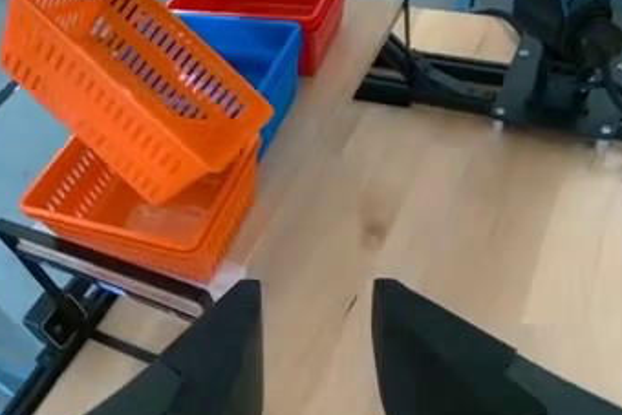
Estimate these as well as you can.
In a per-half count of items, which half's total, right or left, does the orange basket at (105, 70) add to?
Left.

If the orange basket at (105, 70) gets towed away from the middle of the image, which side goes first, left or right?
Left.

